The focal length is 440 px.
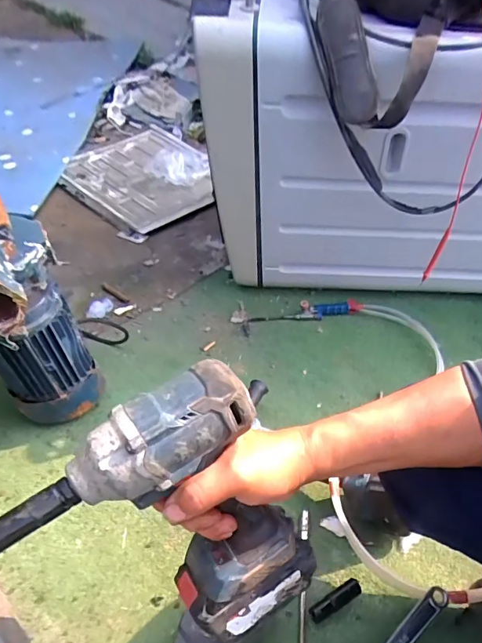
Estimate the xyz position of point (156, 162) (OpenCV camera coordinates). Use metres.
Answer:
(-0.248, -0.464, 1.546)

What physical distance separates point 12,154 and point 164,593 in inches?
58.94

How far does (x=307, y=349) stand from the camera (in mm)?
952

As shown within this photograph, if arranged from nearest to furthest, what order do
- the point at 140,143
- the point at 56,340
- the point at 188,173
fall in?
the point at 56,340
the point at 188,173
the point at 140,143

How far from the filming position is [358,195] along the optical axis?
83.8 centimetres

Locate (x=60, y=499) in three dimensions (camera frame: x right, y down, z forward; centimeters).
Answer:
(-11.5, 11.7, 28.4)

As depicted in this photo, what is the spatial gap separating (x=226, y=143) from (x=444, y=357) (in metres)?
0.62

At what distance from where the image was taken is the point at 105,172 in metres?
1.56

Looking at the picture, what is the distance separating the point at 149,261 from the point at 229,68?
20.38 inches

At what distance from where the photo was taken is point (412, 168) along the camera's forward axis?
795 millimetres

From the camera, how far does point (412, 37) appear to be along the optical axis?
0.68m

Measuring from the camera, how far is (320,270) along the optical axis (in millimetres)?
1007

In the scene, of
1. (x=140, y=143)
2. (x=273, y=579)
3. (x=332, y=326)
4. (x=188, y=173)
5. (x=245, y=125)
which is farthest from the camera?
(x=140, y=143)

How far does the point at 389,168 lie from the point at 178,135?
3.517 ft

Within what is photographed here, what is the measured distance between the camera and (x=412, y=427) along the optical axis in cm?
34.5

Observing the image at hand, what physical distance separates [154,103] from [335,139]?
4.413ft

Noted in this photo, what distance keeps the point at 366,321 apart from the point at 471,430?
2.190 feet

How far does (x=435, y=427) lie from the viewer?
0.34 meters

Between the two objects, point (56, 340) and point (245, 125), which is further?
point (245, 125)

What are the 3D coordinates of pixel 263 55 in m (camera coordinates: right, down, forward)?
(0.041, -0.375, 0.743)

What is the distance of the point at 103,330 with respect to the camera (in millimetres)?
982

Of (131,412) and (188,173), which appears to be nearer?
(131,412)

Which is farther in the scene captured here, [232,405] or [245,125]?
[245,125]
